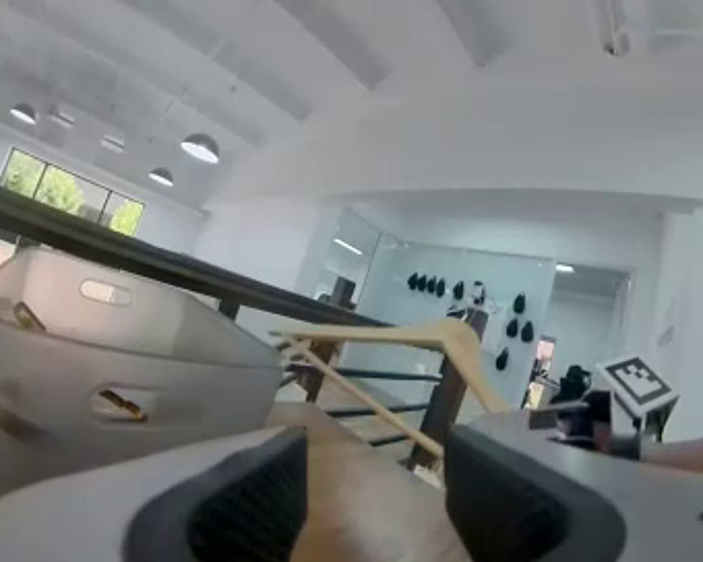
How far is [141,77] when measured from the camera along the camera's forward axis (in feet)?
12.896

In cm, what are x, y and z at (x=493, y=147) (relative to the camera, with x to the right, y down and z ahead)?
(110.3, -105.5, 219.3)

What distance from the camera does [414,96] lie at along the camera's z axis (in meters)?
3.016

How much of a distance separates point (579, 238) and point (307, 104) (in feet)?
13.977

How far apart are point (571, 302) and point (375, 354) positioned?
16.180ft

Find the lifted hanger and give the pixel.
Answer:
[460,346]

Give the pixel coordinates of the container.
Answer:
(81,352)

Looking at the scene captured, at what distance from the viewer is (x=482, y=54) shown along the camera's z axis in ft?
7.775

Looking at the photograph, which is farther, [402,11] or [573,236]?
[573,236]

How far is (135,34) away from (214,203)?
337.4 centimetres

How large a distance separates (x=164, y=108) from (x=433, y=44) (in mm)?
4853

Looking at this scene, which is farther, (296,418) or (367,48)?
(367,48)

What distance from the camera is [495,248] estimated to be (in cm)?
397.3

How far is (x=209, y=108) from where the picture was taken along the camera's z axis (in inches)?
182.83

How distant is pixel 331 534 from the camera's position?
352 mm

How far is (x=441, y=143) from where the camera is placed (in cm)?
257.7

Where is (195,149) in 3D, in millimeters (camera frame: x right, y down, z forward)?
(-2000, -1655, 3605)

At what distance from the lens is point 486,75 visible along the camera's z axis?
243.3 centimetres

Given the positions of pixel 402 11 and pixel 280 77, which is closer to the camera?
pixel 402 11
